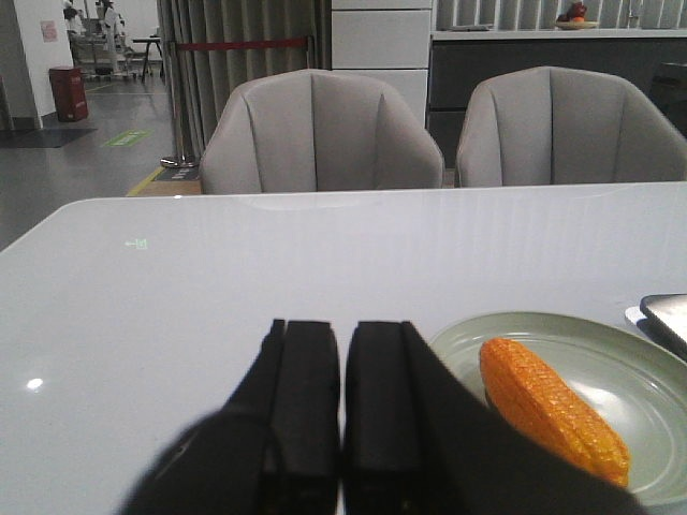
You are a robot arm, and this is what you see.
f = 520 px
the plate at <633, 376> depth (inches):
15.7
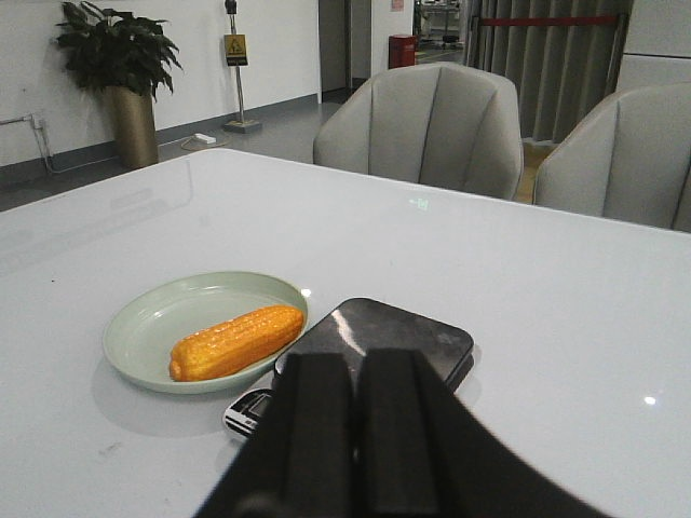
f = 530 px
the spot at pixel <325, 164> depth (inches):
48.8
